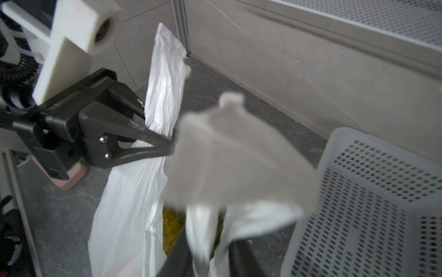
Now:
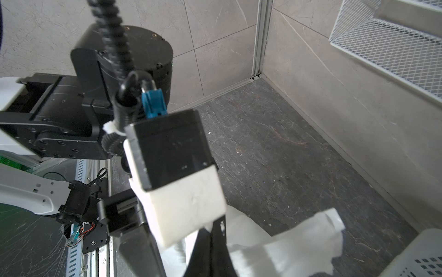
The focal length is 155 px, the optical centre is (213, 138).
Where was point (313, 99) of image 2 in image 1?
[239, 63]
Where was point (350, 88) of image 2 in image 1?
[262, 41]
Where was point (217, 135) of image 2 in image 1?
hidden
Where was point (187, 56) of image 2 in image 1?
hidden
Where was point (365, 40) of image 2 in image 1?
out of view
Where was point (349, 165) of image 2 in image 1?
[278, 110]
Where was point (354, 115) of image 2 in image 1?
[271, 65]
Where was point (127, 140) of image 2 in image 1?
moved
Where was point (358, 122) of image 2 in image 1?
[275, 71]
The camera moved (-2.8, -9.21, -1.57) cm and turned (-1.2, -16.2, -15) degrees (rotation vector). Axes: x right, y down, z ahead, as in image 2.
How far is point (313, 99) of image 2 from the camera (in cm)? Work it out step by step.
Same point in image 1: (239, 63)
Lens distortion: small, but non-square pixels can throw off triangulation
Depth ≈ 52.1 cm
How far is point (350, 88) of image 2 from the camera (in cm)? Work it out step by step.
Same point in image 1: (262, 41)
Lens distortion: small, but non-square pixels can throw off triangulation
Depth ≈ 40.1 cm
